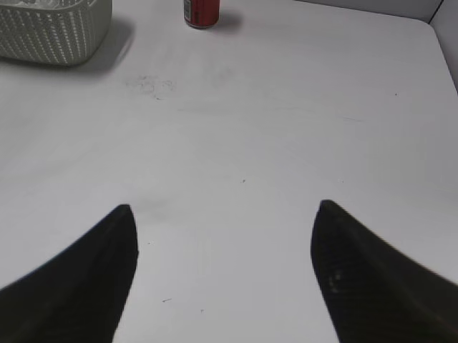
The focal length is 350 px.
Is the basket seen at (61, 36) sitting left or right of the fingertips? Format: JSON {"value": "left"}
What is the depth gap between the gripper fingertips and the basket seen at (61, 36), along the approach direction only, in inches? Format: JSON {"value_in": 13.3}
